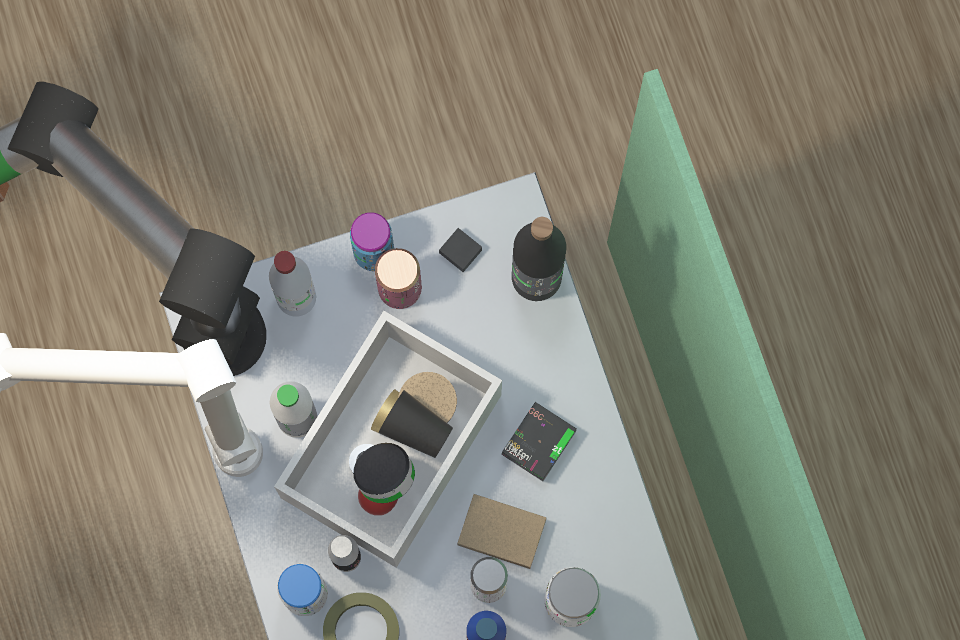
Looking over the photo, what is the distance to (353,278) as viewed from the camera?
11.932 ft

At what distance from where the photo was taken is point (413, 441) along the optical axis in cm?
345.8

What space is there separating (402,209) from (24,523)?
34.32 inches

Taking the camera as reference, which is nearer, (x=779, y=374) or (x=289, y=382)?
(x=289, y=382)

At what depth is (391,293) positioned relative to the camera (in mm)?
3524

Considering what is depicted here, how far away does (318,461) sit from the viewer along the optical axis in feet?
11.730

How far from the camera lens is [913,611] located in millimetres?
4216

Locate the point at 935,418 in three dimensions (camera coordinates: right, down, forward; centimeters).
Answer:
(80.8, 17.5, 428.8)

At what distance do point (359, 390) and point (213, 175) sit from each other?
91.5 cm

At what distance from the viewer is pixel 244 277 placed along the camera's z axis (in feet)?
10.527

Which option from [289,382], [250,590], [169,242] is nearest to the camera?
[169,242]

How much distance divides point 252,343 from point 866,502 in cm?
125.4

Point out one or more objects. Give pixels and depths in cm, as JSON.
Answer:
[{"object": "jar", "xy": [302, 589], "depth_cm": 342.1}]

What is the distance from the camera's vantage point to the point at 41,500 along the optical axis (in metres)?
4.254

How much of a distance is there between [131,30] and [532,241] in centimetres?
133.7

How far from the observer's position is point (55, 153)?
3353 mm

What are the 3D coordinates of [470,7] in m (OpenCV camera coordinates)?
(-0.017, -0.575, 4.447)

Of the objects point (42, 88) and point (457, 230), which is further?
point (457, 230)
